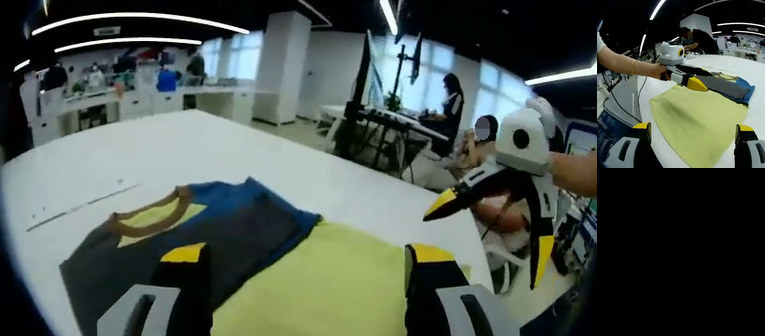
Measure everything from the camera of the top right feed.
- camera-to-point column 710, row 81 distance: 36 cm
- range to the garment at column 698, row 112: 22 cm
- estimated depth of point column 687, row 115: 22 cm
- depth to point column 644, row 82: 67 cm
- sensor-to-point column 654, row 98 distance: 36 cm
